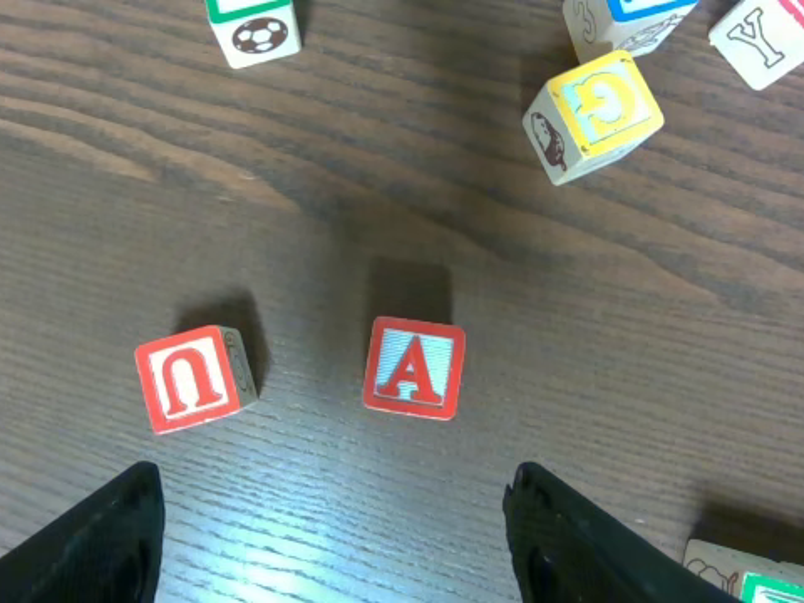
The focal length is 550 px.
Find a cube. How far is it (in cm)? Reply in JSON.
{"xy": [198, 386], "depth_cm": 17.9}
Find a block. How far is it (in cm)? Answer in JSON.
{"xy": [592, 116], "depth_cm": 17.9}
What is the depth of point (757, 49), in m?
0.195
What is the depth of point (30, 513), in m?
0.209
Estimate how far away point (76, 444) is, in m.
0.211
